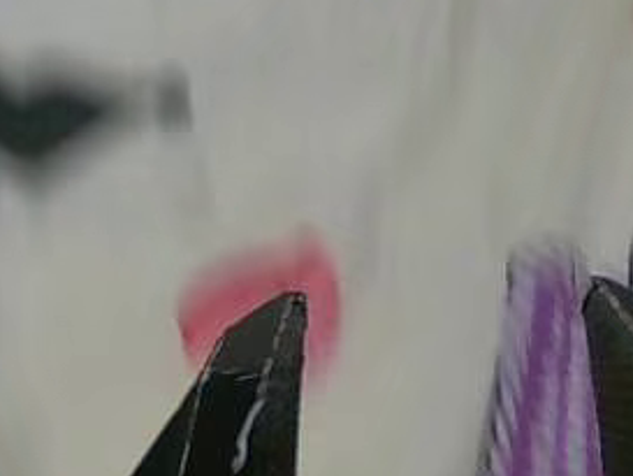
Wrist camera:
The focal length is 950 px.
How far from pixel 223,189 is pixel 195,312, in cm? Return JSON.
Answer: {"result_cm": 6.6}
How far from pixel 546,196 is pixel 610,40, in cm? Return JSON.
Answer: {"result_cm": 10.6}
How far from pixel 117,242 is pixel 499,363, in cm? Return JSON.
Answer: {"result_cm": 16.9}
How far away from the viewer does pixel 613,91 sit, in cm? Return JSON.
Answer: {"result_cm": 42.9}
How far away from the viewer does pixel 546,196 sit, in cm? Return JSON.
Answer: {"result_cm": 39.6}
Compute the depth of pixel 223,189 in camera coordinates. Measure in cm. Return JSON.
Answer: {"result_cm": 42.2}
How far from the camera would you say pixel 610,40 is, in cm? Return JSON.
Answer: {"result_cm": 45.1}
